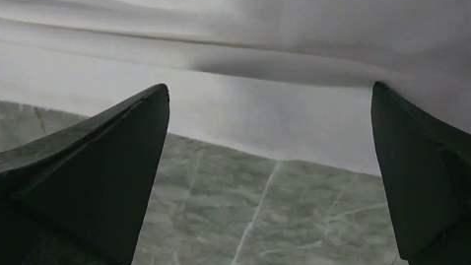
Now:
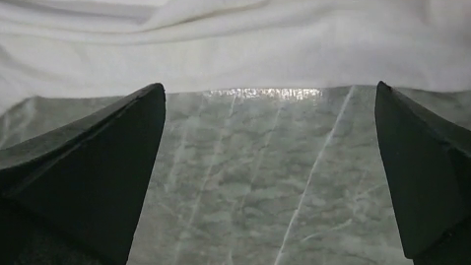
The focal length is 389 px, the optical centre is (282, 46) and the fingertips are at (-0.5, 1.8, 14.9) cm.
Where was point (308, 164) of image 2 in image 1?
[263, 174]
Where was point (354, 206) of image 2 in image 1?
[325, 228]
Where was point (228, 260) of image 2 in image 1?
[174, 261]
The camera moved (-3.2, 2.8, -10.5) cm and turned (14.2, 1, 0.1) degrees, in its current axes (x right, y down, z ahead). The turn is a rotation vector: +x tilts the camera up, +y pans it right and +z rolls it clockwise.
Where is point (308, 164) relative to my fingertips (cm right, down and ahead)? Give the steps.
Same point in image 1: (263, 174)
Lens distortion: small
Corrected for the turn = (263, 174) rotated by (-14.2, -1, -0.1) degrees = (254, 293)
Parallax in y = 293 - 164 = 129 px
Pixels from centre = 293 - 46 = 247 px
Depth = (focal length × move down - pixels from centre × move ahead) / parallax = (389 × 2.8 - 247 × (-10.5)) / 129 = (1089.2 - (-2593.5)) / 129 = 3682.7 / 129 = 28.5 cm
Right of the camera = (x - centre x) × depth / focal length = (308 - 282) × 28.5 / 389 = 1.9 cm
Down from the camera = (y - centre y) × depth / focal length = (164 - 46) × 28.5 / 389 = 8.6 cm
Offset = (right, down, depth) - fingertips = (1.9, 8.6, 28.5) - (-0.5, 1.8, 14.9) = (2.4, 6.8, 13.6) cm
Would the fingertips close on that exact spot? no
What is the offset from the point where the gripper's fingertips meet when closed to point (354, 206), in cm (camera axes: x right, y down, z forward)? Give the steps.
Same point in image 1: (325, 228)
Lens distortion: small
Corrected for the turn = (325, 228) rotated by (-14.2, -1, -0.1) degrees = (325, 363)
Parallax in y = 363 - 206 = 157 px
Pixels from centre = 363 - 46 = 317 px
Depth = (focal length × move down - pixels from centre × move ahead) / parallax = (389 × 2.8 - 317 × (-10.5)) / 157 = (1089.2 - (-3328.5)) / 157 = 4417.7 / 157 = 28.1 cm
Right of the camera = (x - centre x) × depth / focal length = (354 - 282) × 28.1 / 389 = 5.2 cm
Down from the camera = (y - centre y) × depth / focal length = (206 - 46) × 28.1 / 389 = 11.6 cm
Offset = (right, down, depth) - fingertips = (5.2, 11.6, 28.1) - (-0.5, 1.8, 14.9) = (5.7, 9.8, 13.2) cm
Would the fingertips close on that exact spot? no
